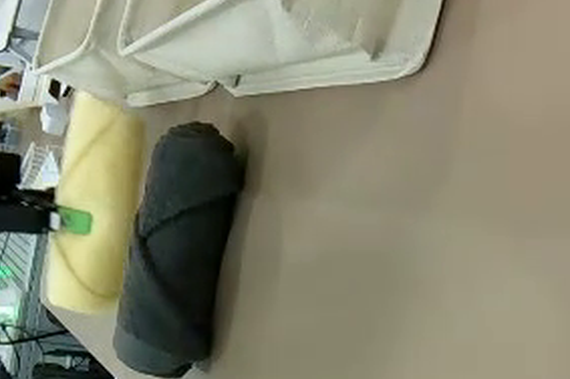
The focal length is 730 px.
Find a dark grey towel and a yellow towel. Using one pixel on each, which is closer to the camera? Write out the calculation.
Dark grey towel: at (196, 172), depth ≈ 57.2 cm
Yellow towel: at (97, 186), depth ≈ 77.1 cm
Depths: 57.2 < 77.1
Answer: dark grey towel
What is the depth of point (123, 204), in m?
0.78
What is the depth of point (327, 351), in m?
0.48
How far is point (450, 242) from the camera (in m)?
0.40
